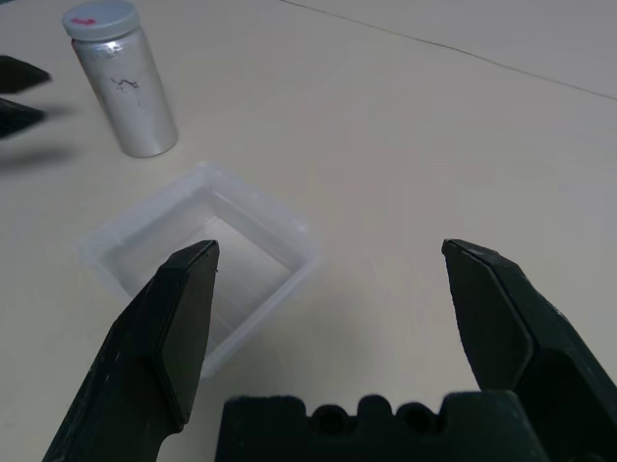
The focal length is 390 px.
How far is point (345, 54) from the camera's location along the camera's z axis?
480 mm

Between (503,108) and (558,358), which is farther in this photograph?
(503,108)

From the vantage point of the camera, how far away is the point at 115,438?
0.213 feet

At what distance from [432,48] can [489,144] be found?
0.198m

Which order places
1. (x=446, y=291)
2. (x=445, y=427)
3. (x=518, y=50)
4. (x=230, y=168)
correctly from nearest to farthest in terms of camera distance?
1. (x=445, y=427)
2. (x=446, y=291)
3. (x=230, y=168)
4. (x=518, y=50)

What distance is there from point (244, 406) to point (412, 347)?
188 mm

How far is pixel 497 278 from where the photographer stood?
0.095 meters

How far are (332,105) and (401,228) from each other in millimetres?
177

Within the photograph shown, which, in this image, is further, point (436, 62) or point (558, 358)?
point (436, 62)

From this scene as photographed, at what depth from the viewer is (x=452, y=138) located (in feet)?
1.188

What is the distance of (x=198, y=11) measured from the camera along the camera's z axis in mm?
600

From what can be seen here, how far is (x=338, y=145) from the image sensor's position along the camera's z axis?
360 mm

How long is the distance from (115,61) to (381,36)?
13.95 inches

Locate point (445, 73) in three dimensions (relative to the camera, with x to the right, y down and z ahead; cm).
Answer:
(15.7, -18.2, 44.1)

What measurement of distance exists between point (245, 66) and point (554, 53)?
374 mm

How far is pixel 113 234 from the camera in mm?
256

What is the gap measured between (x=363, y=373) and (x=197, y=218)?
16.6 centimetres

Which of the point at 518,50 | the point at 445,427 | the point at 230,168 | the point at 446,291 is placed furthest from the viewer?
the point at 518,50

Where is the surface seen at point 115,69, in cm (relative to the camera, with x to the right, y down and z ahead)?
(-15.2, -12.7, 29.5)

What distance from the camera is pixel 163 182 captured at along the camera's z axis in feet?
1.092

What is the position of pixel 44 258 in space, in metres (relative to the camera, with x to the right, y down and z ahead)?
(-0.199, 0.021, 0.282)

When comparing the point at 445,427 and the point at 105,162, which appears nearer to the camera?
the point at 445,427

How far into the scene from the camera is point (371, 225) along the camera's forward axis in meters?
0.295
